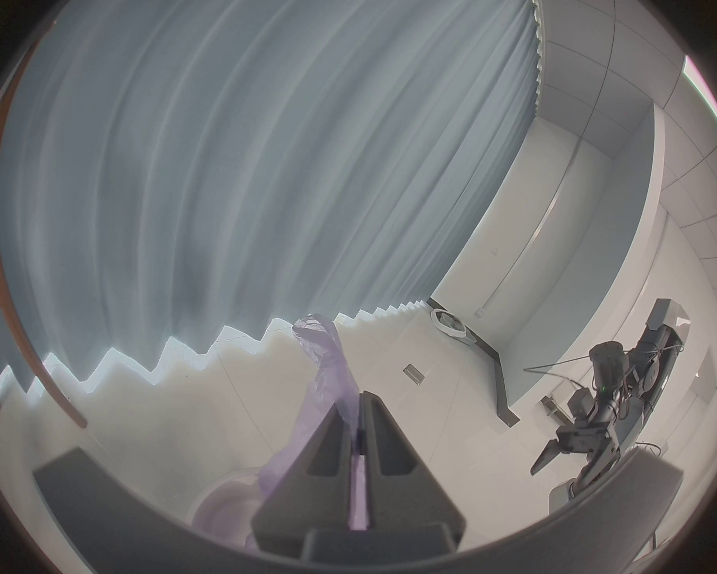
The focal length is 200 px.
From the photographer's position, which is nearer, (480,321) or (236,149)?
(236,149)

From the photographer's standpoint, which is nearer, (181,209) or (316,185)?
(181,209)

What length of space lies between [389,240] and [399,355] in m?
0.64

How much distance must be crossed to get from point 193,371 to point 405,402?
0.81m

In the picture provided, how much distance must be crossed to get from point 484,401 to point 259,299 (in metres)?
1.43

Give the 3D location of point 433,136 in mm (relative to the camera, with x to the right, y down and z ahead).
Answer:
(298, -593, 668)

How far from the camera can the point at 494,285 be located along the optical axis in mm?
1840

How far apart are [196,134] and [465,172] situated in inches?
49.36

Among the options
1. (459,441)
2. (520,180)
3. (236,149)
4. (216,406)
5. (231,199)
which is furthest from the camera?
(520,180)

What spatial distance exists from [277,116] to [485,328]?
2329mm

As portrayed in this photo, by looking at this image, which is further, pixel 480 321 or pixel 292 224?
pixel 480 321

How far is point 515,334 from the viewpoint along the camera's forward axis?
1771 millimetres

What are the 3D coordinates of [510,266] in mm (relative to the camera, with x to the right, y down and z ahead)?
(1516, -213, 1752)

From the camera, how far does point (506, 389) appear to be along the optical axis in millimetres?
1195

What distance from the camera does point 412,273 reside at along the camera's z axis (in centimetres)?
136.1

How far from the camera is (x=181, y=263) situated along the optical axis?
0.37 metres

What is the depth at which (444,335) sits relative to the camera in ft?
5.60

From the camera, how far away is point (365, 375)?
83.5 cm

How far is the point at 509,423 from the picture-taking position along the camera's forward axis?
960 mm

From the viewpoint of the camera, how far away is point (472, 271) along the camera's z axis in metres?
1.93

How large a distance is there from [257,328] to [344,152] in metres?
0.60

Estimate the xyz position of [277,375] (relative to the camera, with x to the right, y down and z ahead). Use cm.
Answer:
(-27.4, 29.8, 62.0)

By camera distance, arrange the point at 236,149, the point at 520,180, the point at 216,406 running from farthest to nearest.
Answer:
the point at 520,180 → the point at 216,406 → the point at 236,149
